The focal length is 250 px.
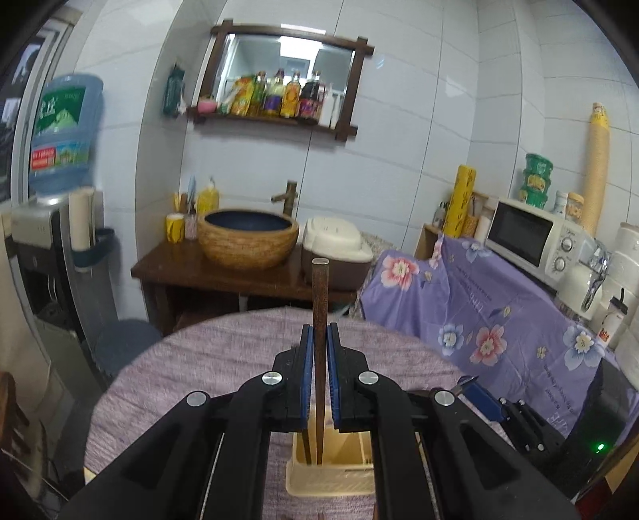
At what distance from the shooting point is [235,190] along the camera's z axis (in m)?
1.051

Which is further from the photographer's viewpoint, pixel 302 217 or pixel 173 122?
pixel 302 217

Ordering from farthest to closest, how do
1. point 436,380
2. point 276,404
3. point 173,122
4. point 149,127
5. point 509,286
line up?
point 173,122 → point 509,286 → point 149,127 → point 436,380 → point 276,404

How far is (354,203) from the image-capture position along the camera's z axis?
1.169m

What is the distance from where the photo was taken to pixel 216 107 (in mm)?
806

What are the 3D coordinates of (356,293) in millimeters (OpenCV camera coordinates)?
(121, 81, 822)

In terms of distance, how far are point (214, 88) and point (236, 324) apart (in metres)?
1.048

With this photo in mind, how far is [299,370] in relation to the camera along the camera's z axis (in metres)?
0.085

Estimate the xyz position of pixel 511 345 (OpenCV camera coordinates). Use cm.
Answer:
(62.6, 25.0, 59.2)

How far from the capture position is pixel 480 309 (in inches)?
31.03

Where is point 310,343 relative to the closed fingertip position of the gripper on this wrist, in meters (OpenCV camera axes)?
(-0.004, -0.002, -0.027)

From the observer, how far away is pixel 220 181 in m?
1.021

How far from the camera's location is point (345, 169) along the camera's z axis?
1091 millimetres

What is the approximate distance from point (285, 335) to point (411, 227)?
100.0 cm

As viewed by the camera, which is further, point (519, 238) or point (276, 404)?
point (519, 238)

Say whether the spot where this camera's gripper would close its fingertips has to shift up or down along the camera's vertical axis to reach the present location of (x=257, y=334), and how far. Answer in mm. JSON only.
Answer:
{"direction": "down", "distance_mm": 113}

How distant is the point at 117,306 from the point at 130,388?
0.697 meters

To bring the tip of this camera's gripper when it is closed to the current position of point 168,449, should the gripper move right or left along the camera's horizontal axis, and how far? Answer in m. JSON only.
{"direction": "left", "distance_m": 0.041}

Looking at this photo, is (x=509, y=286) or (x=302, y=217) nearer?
(x=509, y=286)

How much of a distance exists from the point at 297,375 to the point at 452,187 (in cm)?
144.3

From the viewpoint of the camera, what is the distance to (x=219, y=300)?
1.019 m

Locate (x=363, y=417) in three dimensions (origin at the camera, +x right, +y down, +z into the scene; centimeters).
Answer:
(1.3, 4.5, 6.4)

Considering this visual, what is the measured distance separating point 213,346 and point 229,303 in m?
0.587

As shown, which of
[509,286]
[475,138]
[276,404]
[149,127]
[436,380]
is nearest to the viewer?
[276,404]

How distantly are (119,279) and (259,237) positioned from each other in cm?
61.2

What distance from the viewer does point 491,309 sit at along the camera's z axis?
73.0cm

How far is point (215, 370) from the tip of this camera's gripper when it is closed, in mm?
373
